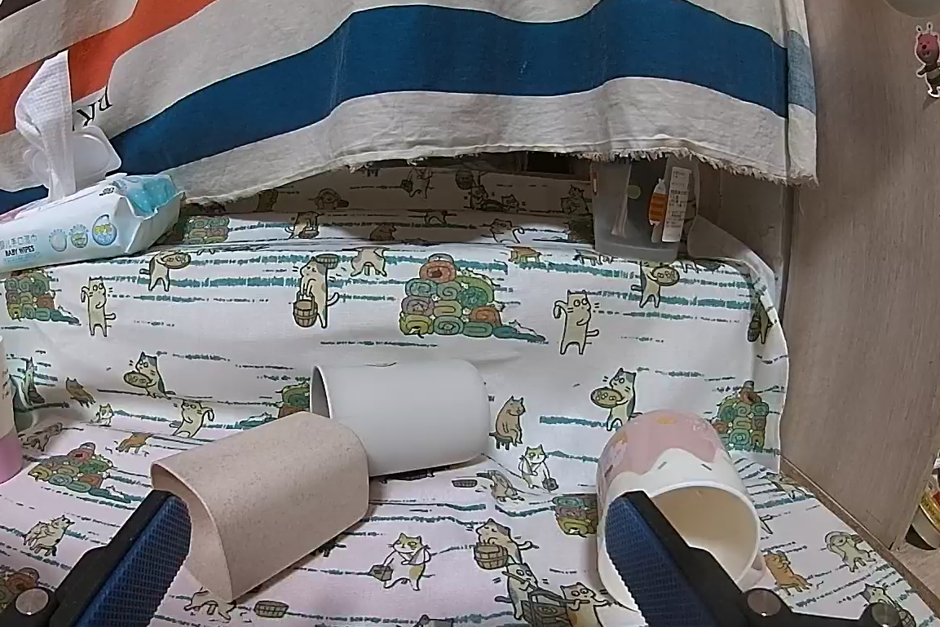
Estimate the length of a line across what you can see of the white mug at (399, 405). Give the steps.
True size ≈ 7.3 cm
Edges: (397, 362), (403, 471)
Size in pixels = √((403 − 397)² + (471 − 362)²) = 109 px
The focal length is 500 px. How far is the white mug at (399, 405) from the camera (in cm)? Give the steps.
Depth = focal length × true size / size in pixels = 500 × 7.3 / 109 = 33.5 cm
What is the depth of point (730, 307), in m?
0.358
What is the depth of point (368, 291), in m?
0.363
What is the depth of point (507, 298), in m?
0.361
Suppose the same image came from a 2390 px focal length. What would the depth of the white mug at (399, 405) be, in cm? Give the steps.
Depth = focal length × true size / size in pixels = 2390 × 7.3 / 109 = 160.1 cm
